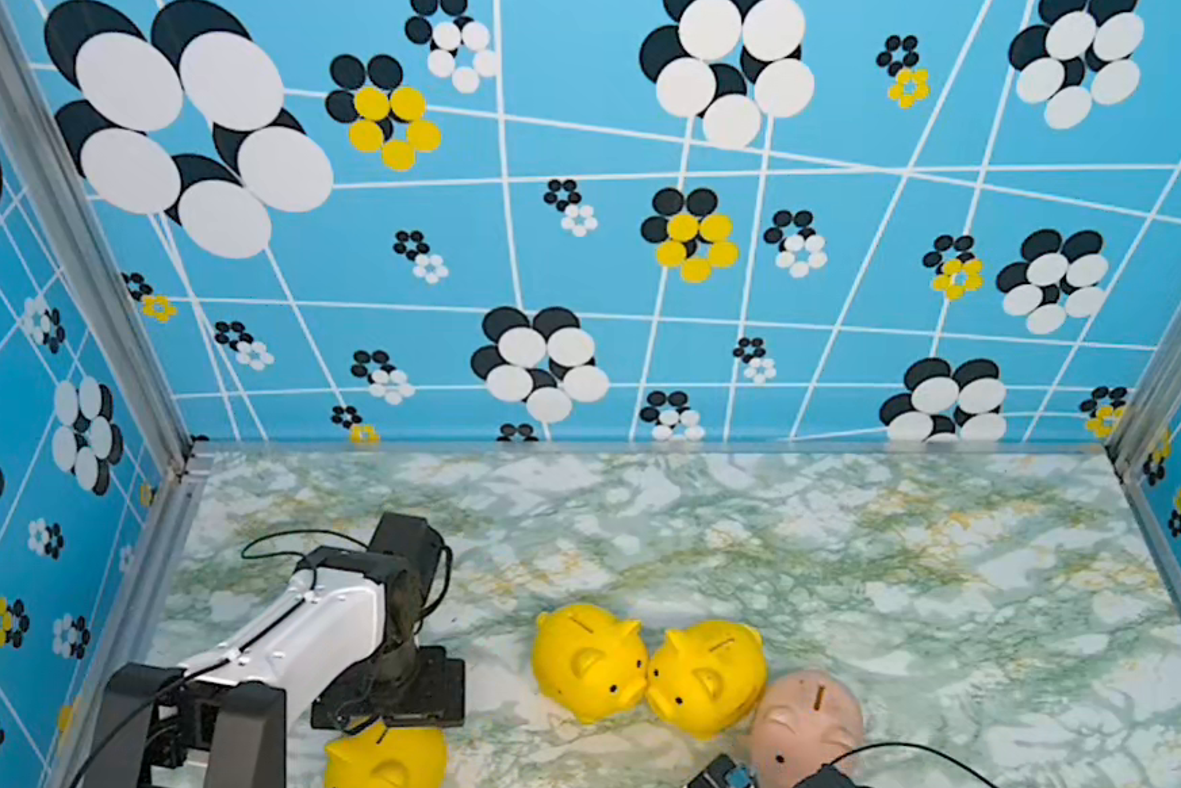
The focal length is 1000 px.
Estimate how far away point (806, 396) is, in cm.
122.0
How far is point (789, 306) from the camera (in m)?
1.115
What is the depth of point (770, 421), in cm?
124.4
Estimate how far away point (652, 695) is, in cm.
94.8
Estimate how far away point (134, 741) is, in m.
0.511
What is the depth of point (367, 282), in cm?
109.2
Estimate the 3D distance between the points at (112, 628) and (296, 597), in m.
0.590
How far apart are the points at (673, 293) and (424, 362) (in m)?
0.305
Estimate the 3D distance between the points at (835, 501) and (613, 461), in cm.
27.0
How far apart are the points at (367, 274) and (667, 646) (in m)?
0.527
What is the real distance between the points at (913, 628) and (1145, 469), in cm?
42.8
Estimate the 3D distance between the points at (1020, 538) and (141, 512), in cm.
104.1
